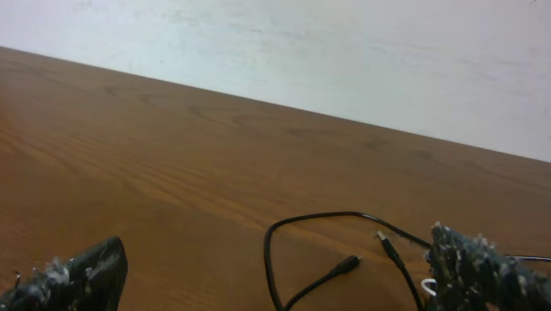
Q: distance point (204, 248) and the pale wall @ (348, 41)
(Unit: millimetres)
A: ~428 millimetres.
Q: Give me the depth of point (204, 248). (Unit: millimetres)
A: ~307 millimetres.
Q: Report the depth value at the pale wall @ (348, 41). (Unit: millimetres)
A: ~542 millimetres.
Q: Determine whether point (550, 130) or point (309, 302) is closer to the camera.
A: Point (309, 302).
